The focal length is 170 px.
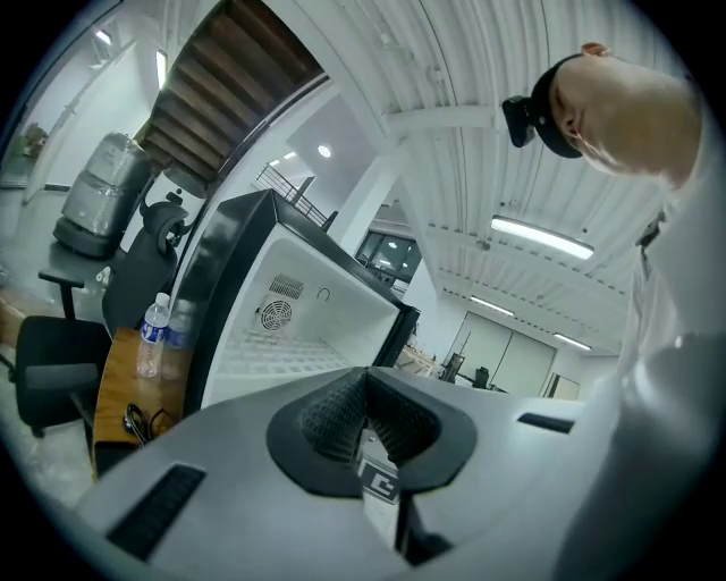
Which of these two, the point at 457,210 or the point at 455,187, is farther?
the point at 457,210

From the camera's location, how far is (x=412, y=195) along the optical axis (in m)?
2.07

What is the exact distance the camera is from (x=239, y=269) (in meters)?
0.13

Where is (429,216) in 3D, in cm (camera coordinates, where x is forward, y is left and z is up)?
(265.2, -110.5, 121.6)

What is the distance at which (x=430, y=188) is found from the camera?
206.3 centimetres

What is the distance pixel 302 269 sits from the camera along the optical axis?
0.41 metres

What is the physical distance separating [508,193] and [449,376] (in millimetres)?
4755

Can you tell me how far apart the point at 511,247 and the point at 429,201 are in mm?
1477

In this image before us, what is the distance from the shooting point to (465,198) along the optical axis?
1867 millimetres

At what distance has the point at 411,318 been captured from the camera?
445 millimetres

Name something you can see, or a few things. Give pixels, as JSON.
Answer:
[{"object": "water bottle", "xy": [151, 335]}]

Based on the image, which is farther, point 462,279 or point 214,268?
point 462,279

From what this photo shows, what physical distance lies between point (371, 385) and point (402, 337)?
0.37m

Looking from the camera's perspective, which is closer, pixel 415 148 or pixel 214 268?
pixel 214 268

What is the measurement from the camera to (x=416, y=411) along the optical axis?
66 millimetres

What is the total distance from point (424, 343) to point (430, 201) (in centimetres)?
375.0

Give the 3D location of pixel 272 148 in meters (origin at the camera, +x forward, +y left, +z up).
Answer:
(0.989, 0.687, 1.063)

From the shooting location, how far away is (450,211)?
2263mm
